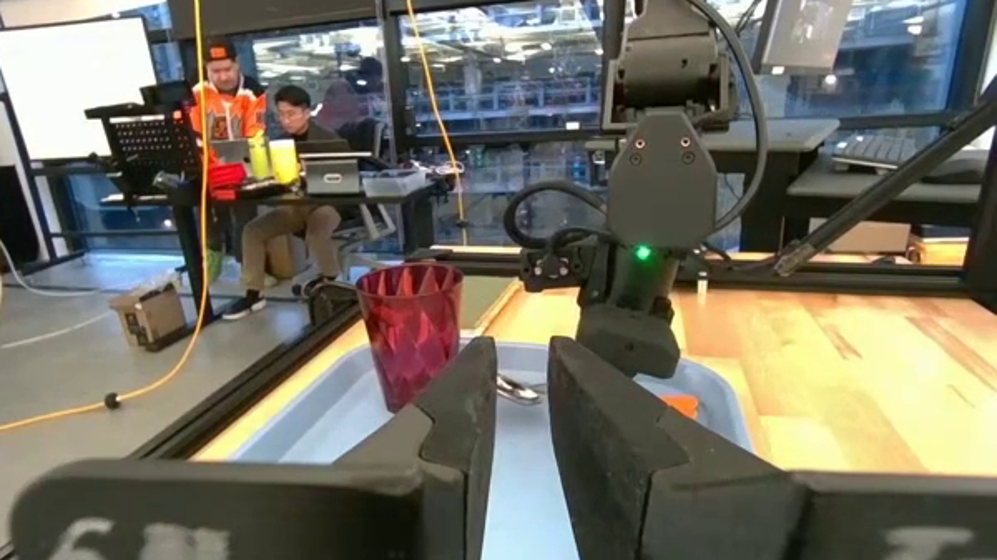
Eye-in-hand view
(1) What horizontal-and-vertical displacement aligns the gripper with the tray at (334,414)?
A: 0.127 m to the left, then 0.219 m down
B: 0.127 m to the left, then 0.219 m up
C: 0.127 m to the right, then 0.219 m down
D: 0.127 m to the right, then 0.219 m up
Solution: A
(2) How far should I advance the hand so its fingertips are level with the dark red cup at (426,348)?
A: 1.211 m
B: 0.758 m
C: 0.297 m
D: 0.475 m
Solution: C
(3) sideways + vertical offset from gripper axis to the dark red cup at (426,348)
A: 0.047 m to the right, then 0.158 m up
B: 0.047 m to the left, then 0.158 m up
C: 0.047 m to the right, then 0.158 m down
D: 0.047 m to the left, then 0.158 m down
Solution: D
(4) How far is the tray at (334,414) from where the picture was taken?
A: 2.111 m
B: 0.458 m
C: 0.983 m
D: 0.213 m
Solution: B
